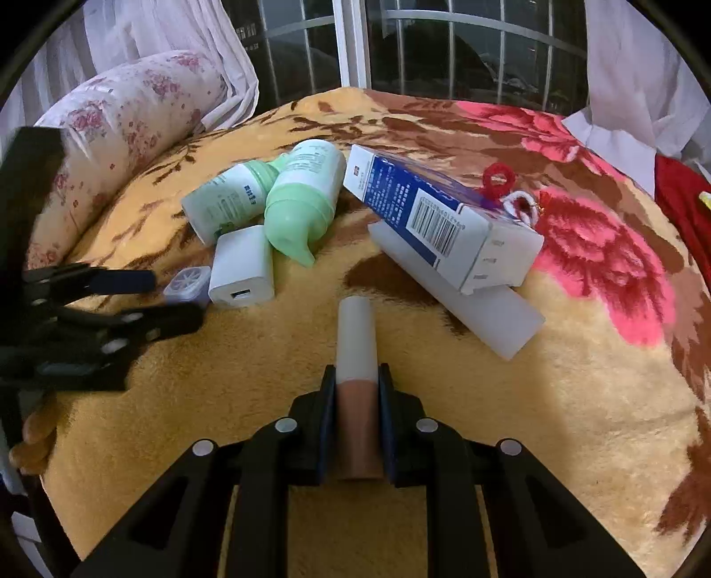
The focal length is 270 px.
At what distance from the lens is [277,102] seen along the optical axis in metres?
0.558

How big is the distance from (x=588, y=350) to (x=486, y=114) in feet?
1.430

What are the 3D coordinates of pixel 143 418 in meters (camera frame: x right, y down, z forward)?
(-0.113, 0.058, 0.103)

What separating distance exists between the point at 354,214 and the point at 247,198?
0.270ft

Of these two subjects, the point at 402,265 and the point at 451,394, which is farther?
the point at 402,265

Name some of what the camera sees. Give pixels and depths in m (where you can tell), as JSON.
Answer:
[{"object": "small tube", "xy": [357, 347], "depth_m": 0.116}, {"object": "barred window", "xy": [445, 49]}, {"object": "white tube", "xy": [471, 298]}, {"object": "tan floral blanket", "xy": [259, 378], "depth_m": 0.126}, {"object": "blue-and-white carton", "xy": [440, 218], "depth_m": 0.101}, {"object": "white charger block", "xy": [242, 267], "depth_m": 0.154}]

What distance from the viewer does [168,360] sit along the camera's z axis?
12.7cm

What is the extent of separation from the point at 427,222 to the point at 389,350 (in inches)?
2.51

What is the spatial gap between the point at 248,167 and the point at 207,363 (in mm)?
146

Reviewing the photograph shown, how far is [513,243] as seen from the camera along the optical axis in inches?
3.71

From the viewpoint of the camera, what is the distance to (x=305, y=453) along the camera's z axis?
0.070 m

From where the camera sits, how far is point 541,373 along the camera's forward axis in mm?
114

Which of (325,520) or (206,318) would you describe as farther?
(206,318)

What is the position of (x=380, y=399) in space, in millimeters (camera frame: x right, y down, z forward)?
(8, 34, 99)

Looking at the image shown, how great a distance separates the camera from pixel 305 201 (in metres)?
0.158

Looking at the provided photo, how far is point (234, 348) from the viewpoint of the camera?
137mm

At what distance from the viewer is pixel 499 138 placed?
288mm

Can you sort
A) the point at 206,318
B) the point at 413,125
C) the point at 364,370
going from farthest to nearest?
1. the point at 413,125
2. the point at 206,318
3. the point at 364,370
